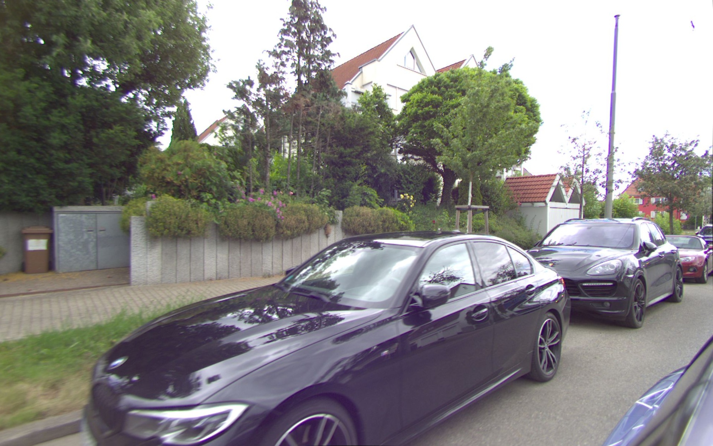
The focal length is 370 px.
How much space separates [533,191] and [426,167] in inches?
233

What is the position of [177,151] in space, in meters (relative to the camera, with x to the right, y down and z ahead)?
(-3.88, -1.45, 8.23)

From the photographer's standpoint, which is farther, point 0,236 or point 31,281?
point 0,236

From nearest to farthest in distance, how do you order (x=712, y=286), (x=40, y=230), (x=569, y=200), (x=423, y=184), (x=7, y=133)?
1. (x=7, y=133)
2. (x=40, y=230)
3. (x=712, y=286)
4. (x=423, y=184)
5. (x=569, y=200)

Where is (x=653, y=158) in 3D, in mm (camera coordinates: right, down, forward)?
(18656, -3570, 22833)

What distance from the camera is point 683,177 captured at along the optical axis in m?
19.7

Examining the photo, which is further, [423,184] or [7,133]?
[423,184]

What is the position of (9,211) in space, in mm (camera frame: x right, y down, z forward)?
(-6797, -136, 7328)

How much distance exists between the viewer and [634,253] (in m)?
5.66

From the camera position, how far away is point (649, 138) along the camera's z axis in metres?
22.4

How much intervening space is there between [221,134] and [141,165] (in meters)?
1.76

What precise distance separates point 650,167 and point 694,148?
2.11 meters

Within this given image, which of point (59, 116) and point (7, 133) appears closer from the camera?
point (7, 133)

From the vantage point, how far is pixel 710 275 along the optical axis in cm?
972

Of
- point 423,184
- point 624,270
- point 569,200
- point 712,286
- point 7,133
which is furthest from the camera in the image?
point 569,200

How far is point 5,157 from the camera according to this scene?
259 inches

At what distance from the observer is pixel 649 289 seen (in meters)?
5.73

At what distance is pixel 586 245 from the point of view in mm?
6172

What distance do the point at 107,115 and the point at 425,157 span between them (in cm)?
1474

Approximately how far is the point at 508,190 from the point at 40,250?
17485 mm

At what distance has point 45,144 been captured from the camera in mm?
7025

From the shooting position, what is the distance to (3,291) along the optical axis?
6021mm

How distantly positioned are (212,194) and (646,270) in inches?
321
